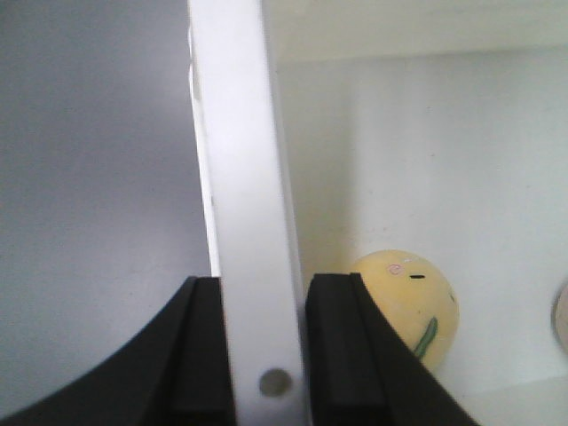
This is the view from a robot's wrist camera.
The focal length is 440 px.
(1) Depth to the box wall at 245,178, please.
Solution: 8.0 cm.
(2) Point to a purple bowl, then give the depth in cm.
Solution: I can't spot any purple bowl.
